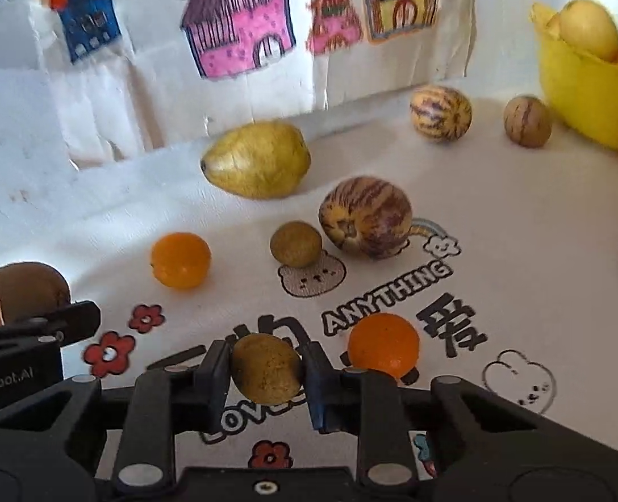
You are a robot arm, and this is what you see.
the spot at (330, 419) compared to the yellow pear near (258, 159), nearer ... the spot at (330, 419)
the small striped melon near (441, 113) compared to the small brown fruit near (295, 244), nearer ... the small brown fruit
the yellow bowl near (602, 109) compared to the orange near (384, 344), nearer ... the orange
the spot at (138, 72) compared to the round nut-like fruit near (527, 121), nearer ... the spot at (138, 72)
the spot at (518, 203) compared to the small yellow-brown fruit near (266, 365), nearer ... the small yellow-brown fruit near (266, 365)
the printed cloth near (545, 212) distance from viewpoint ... 28.1 centimeters
